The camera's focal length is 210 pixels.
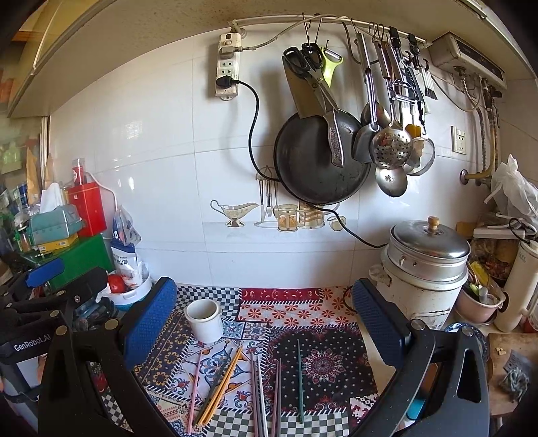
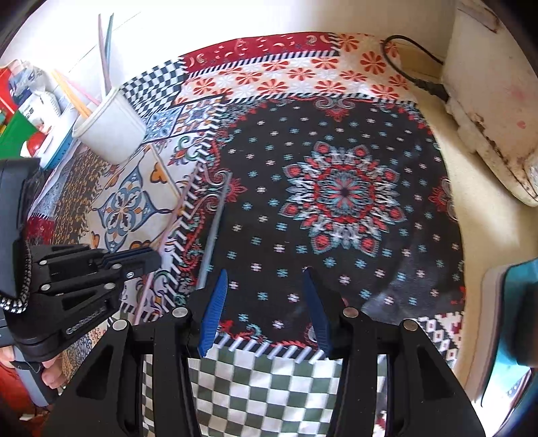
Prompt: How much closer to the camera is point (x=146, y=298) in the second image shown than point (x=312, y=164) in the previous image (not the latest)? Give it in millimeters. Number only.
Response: 272

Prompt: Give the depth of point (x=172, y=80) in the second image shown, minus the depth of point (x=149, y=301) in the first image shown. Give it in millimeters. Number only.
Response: 201

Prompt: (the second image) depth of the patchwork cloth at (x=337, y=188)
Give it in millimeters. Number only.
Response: 163

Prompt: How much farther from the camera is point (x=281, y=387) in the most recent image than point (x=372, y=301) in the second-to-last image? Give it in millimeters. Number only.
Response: 28

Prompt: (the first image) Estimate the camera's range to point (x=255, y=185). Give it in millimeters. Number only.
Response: 539

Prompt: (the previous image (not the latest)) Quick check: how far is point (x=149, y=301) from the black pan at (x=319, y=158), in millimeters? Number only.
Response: 426

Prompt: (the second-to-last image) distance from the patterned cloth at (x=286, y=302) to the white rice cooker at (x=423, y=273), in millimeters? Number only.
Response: 413

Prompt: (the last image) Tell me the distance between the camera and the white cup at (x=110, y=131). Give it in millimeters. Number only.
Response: 194

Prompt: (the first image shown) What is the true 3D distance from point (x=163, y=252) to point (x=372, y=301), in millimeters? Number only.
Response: 678

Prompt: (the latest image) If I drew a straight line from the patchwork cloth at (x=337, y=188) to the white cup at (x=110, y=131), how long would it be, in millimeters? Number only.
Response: 275

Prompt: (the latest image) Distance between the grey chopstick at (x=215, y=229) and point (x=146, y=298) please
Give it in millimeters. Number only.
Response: 98

